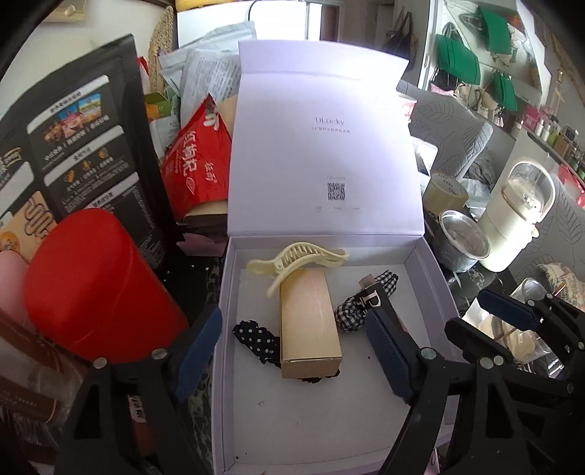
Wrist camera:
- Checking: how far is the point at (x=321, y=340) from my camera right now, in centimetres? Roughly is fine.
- About 15 centimetres.
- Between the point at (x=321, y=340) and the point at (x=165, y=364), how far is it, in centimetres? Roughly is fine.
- About 12 centimetres.
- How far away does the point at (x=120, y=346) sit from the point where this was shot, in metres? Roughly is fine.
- About 0.10 metres.
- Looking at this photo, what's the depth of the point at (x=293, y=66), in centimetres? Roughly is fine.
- About 22 centimetres.
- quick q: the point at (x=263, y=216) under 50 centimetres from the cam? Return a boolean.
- True
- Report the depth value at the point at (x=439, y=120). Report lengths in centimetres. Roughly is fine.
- About 46 centimetres.
